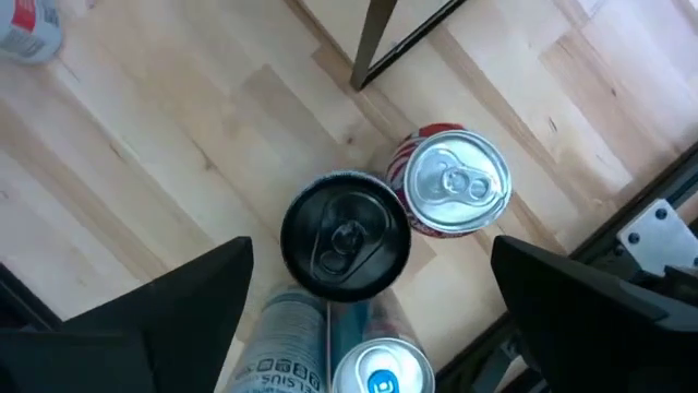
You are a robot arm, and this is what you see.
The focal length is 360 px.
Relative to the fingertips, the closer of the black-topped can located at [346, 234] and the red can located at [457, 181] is the black-topped can.
